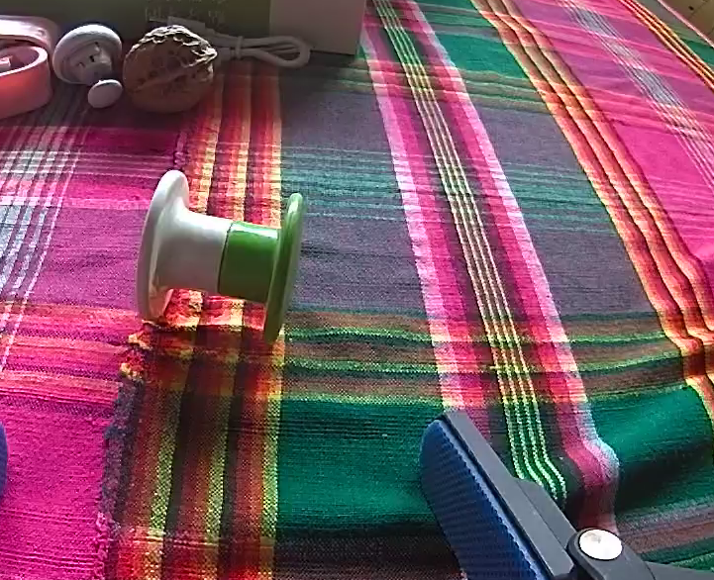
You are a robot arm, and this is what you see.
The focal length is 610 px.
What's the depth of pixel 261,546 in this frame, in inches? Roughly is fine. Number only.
4

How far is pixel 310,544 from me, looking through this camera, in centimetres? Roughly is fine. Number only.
11

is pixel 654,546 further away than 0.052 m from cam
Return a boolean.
true

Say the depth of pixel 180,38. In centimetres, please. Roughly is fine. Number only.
18

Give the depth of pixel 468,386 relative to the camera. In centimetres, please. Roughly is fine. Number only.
14

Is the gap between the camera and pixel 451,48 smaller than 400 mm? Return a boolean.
true

